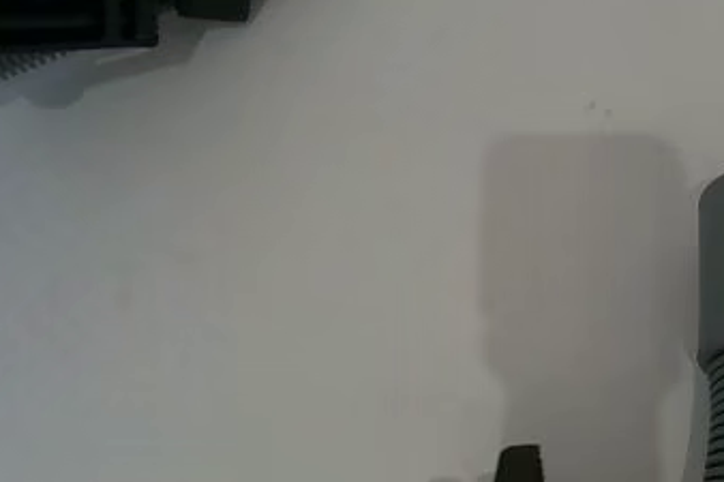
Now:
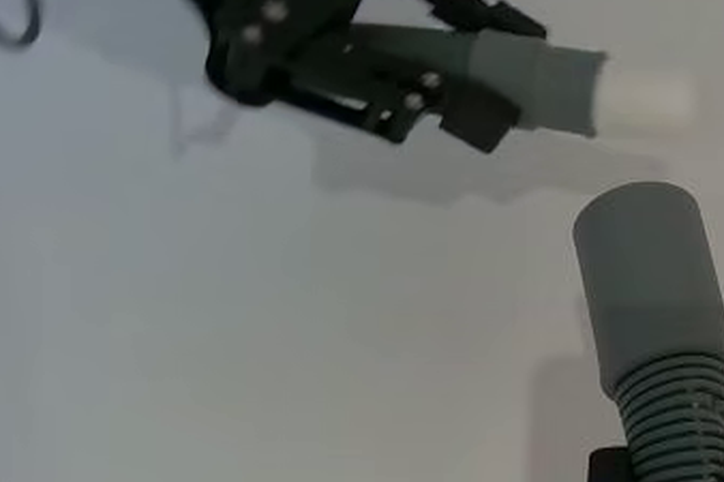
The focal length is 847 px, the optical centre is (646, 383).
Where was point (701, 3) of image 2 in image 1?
out of view
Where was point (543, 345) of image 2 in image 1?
[339, 170]
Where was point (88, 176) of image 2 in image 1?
out of view
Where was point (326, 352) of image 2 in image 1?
[50, 257]
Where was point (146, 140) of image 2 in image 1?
out of view
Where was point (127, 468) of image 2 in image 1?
out of view
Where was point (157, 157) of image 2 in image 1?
out of view
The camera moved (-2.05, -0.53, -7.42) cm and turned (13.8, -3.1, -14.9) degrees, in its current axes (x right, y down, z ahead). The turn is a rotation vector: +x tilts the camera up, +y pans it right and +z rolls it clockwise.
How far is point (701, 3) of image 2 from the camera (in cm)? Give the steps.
Match in image 1: out of view, so can't triangulate
Estimated depth ≈ 42.2 cm
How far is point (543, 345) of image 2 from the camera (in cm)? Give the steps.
Match in image 1: (339, 170)
Lens distortion: small
Corrected for the turn = (339, 170) rotated by (-13.8, 3.1, 14.9) degrees = (436, 316)
Parallax in x = 436 - 543 = -107 px
Pixels from centre = 436 - 646 = -210 px
Depth = (focal length · move right - pixels from centre · move ahead) / parallax = (847 · (-2.05) - (-210) · (-7.42)) / (-107) = (-1736.35 - 1558.2) / (-107) = -3294.55 / (-107) = 30.8 cm
